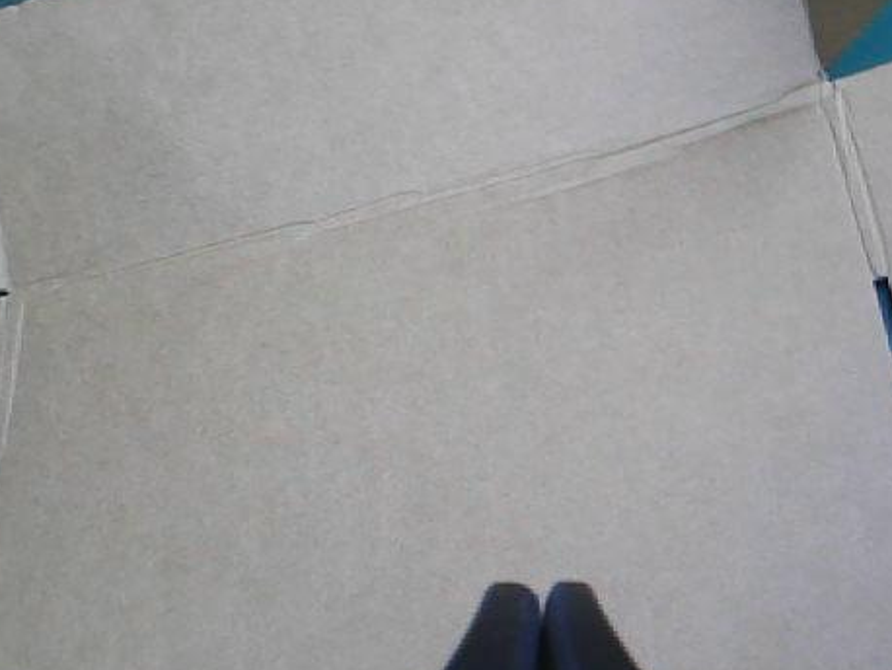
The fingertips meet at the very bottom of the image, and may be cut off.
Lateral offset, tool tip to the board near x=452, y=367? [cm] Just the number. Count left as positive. +2.4
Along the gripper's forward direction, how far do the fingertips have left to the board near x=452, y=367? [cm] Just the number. 16.2
